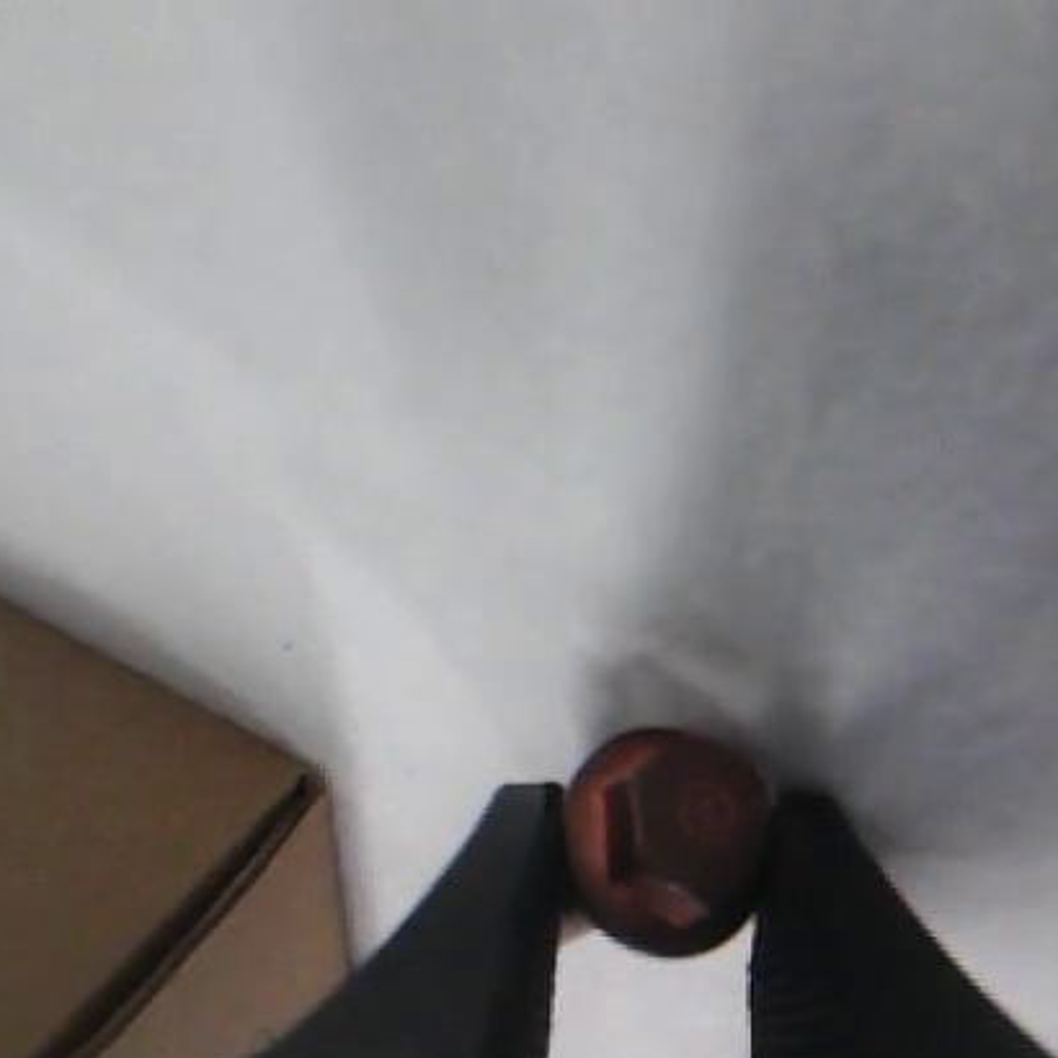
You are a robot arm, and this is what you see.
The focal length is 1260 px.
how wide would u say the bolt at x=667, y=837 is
1.7 centimeters.

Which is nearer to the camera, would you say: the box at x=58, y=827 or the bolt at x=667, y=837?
The bolt.

